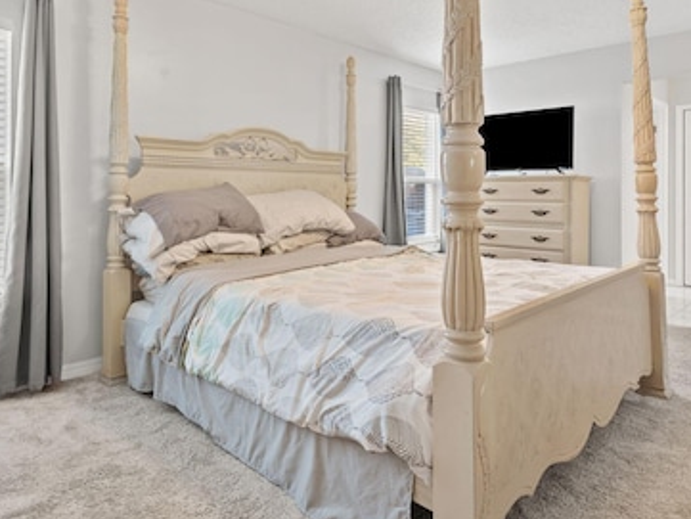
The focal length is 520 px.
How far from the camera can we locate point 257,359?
1949 mm

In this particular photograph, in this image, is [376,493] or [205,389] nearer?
[376,493]

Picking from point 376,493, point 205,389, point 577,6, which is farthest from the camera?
point 577,6

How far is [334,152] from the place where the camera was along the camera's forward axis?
4.04 metres

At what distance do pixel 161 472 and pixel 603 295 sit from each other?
184 centimetres

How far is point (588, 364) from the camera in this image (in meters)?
2.01

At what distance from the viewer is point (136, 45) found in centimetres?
299

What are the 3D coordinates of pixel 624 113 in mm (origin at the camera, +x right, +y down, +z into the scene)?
(2411, -1281, 4552)

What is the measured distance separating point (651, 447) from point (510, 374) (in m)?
1.22

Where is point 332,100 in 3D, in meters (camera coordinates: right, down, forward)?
(-0.12, -1.35, 4.26)

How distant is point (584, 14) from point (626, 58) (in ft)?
3.18

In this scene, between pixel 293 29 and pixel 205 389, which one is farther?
pixel 293 29

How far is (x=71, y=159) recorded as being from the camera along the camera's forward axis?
2822 millimetres

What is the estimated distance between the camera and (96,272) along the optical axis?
3.01 m

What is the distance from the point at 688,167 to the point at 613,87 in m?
2.00

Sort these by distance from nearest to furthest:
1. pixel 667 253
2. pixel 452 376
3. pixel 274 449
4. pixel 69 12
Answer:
1. pixel 452 376
2. pixel 274 449
3. pixel 69 12
4. pixel 667 253

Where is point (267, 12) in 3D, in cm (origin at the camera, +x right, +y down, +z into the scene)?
(-57, -178, 356)

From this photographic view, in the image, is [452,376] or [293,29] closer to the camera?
[452,376]

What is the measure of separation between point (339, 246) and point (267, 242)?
0.56 m

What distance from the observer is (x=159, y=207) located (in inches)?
107

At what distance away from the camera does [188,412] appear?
7.79ft

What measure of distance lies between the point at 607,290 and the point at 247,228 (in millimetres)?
1813

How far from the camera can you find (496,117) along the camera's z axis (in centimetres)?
514
